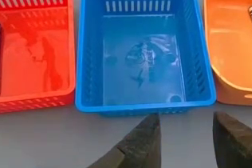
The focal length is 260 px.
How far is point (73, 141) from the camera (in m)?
0.243
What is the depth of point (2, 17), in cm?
28.9
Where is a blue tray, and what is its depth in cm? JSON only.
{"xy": [144, 36], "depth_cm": 29.7}
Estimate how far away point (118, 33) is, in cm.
29.5
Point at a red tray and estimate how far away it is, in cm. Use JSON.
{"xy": [38, 53], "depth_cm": 27.6}
